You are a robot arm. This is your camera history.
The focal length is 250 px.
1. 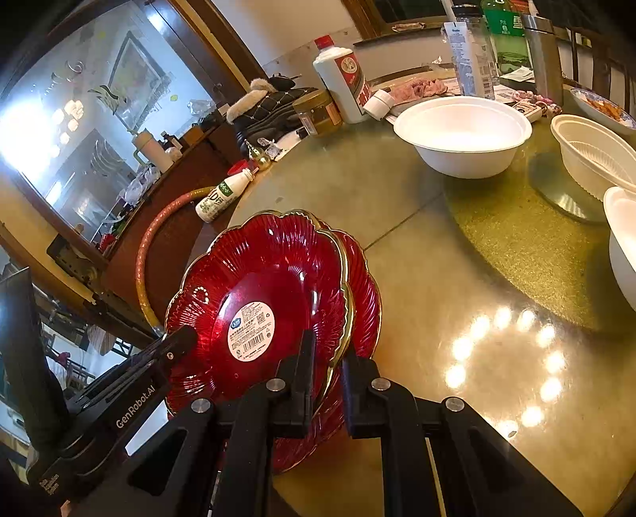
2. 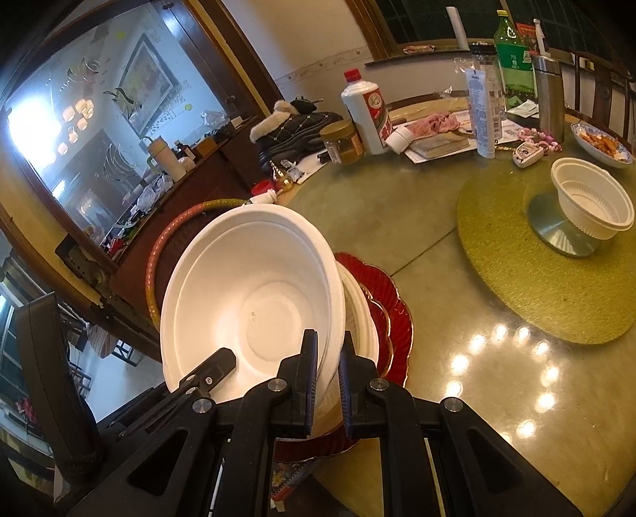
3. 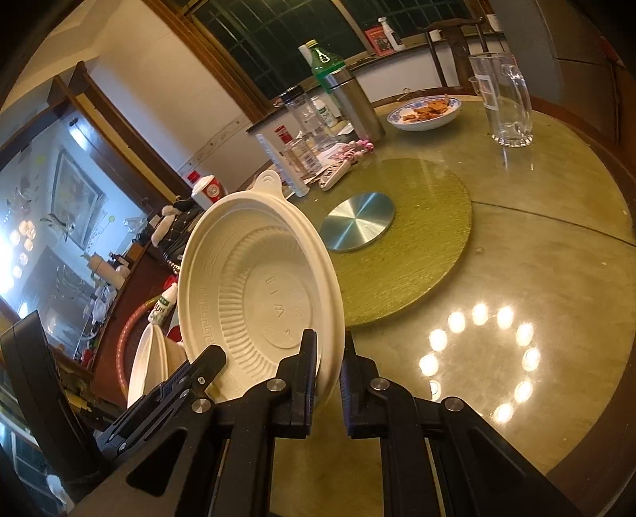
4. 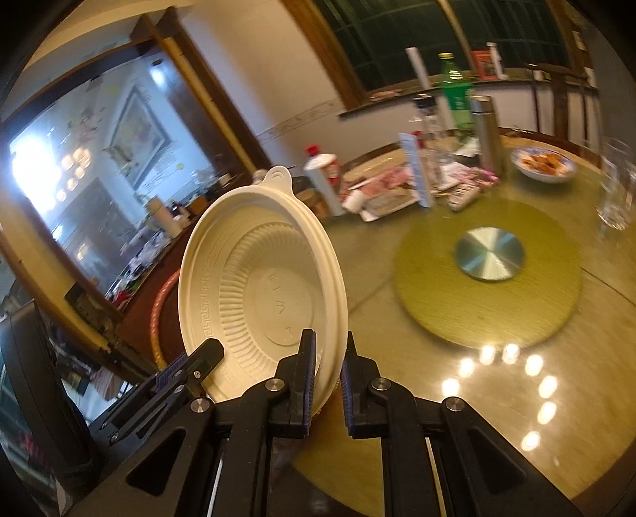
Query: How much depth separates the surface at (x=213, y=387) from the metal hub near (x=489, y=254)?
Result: 163 mm
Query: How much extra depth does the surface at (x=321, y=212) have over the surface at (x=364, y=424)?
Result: 526 mm
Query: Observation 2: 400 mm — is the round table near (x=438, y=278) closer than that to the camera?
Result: yep
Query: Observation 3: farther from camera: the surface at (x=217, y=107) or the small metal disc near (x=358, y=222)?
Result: the surface at (x=217, y=107)
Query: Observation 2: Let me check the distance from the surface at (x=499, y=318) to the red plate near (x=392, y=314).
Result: 135 mm
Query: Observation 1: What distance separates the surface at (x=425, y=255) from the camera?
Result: 220 mm
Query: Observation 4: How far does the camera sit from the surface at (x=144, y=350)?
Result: 926 mm
